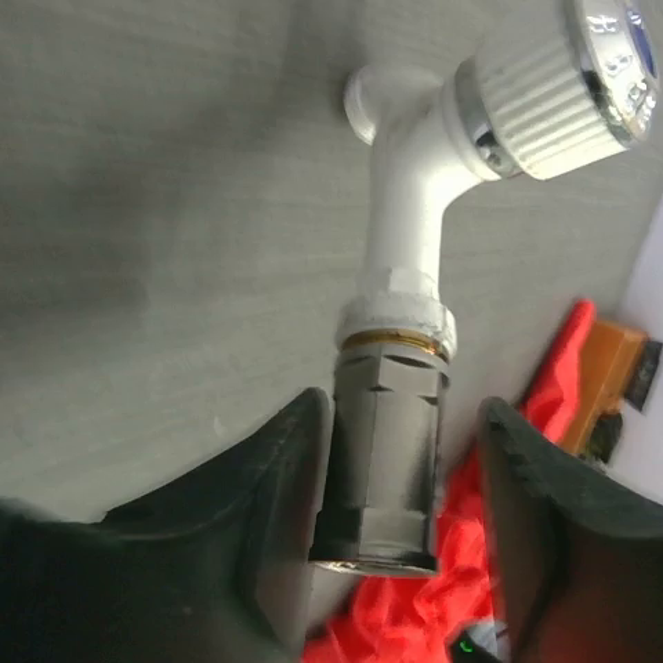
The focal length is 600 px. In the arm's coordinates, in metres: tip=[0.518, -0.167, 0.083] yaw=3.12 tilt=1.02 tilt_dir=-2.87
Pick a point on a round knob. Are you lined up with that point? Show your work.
Round knob: at (561, 72)
Spot straight below the gripper: (229, 332)
Gap right in the image ≈ 0.031 m
Gap up in the image ≈ 0.075 m
Image right, in the arm's axes = (cos(yaw), sin(yaw)) = (cos(3.12), sin(3.12)) = (-1.000, 0.022)
Image up, in the arm's axes = (-sin(yaw), cos(yaw)) = (-0.022, -1.000)
Move = gap right * image right + gap up * image up = 0.031 * (-1.000, 0.022) + 0.075 * (-0.022, -1.000) = (-0.033, -0.074) m
Goal = tip + move = (0.518, -0.167) + (-0.033, -0.074) = (0.485, -0.241) m
Length of the move = sqrt((-0.033)^2 + (-0.074)^2) = 0.081 m
Lined up (within 0.02 m)? 0.081 >= 0.02, so no
